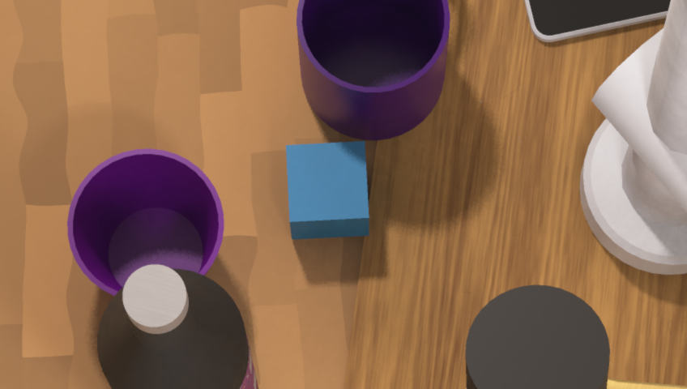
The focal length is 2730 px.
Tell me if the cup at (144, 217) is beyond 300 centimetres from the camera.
no
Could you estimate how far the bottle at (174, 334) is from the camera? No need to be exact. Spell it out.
one hundred thirty-one centimetres
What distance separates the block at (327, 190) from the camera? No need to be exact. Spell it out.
one hundred fifty-five centimetres
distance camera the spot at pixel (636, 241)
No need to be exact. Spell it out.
one hundred fifty-six centimetres
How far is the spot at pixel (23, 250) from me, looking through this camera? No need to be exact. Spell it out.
one hundred sixty centimetres
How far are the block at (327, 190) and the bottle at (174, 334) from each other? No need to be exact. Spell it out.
twenty-seven centimetres
